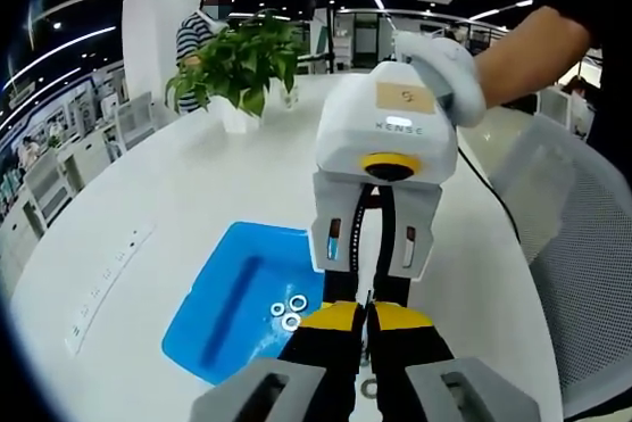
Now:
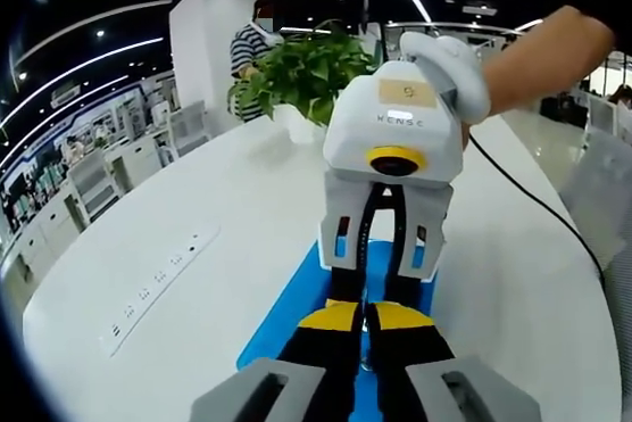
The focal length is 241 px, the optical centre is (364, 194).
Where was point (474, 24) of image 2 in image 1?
[428, 12]
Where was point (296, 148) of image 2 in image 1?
[230, 139]
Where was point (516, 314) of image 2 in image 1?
[427, 300]
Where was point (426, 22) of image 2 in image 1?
[379, 8]
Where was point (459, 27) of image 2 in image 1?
[412, 15]
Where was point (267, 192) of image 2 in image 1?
[198, 185]
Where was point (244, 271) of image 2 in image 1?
[175, 262]
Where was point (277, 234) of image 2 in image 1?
[204, 226]
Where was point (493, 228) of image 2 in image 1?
hidden
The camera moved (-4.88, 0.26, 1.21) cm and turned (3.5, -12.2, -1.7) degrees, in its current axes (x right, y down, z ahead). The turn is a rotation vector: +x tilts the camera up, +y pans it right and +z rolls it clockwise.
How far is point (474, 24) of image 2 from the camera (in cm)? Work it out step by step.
In image 1: (428, 12)
Lens distortion: too large to triangulate
Estimated depth ≈ 411.4 cm
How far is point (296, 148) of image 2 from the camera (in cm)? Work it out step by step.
In image 1: (230, 139)
Lens distortion: too large to triangulate
Estimated depth ≈ 64.9 cm
